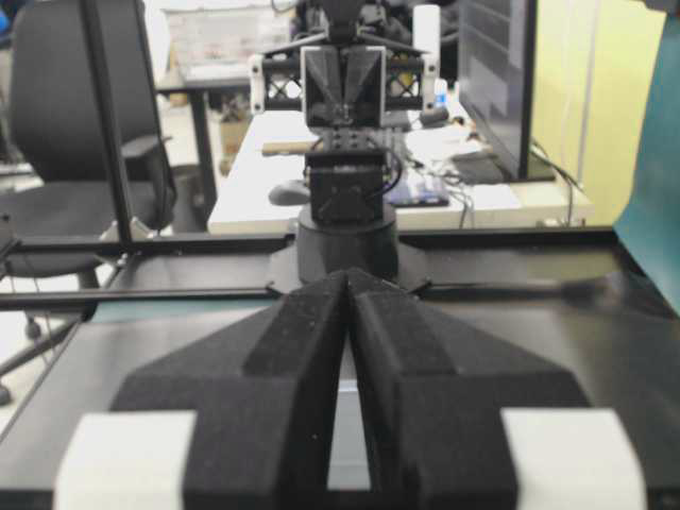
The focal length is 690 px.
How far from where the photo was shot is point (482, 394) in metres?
0.081

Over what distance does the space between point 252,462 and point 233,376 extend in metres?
0.013

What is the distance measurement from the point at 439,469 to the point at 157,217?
172.4cm

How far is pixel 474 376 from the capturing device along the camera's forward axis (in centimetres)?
8.5

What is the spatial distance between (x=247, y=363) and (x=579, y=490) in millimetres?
43

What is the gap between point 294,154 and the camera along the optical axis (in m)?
1.464

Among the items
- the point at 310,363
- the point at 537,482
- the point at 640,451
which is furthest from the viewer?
the point at 640,451

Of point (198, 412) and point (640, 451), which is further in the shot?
point (640, 451)

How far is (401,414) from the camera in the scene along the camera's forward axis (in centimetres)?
8.0

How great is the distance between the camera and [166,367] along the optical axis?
0.089 metres

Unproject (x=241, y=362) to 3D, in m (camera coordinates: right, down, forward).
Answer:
(-0.012, 0.013, 0.092)

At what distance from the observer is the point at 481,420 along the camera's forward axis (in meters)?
0.079

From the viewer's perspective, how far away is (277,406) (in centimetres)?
8.0

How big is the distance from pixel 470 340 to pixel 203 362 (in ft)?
0.124

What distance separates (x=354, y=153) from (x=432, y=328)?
0.583m

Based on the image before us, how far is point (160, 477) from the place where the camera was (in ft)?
0.253

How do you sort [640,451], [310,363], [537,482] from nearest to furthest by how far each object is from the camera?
[537,482] → [310,363] → [640,451]

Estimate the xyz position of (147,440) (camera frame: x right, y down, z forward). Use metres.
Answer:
(-0.022, 0.020, 0.079)

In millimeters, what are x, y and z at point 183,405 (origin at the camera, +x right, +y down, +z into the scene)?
(-18, 16, 80)

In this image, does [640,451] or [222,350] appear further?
[640,451]

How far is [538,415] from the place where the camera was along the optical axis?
0.078 m
